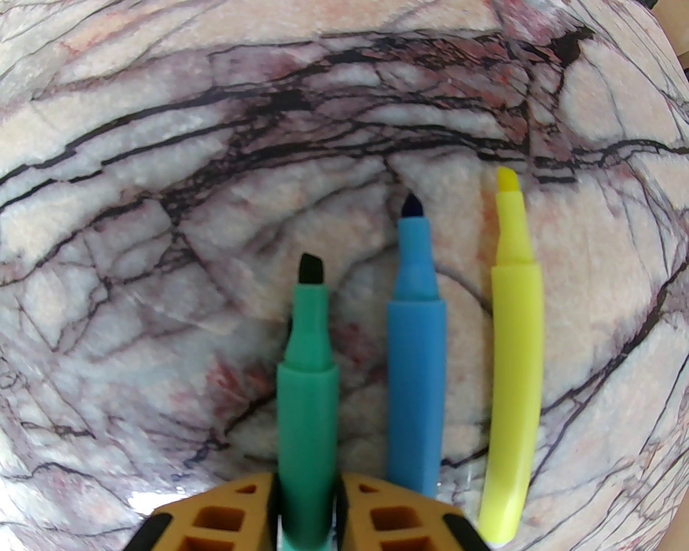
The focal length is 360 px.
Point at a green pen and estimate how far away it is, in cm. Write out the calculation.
Pixel: (306, 377)
Edges: (276, 402), (338, 402)
Apparent size = 338 - 276 = 62 px
True size ≈ 1.4 cm
Distance from the camera = focal length · true size / apparent size = 360 · 1.4 / 62 = 8.1 cm
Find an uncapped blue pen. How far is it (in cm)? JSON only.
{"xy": [414, 366], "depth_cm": 8.0}
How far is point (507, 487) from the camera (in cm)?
8.0
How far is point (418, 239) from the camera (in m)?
0.082
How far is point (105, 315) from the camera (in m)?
0.090
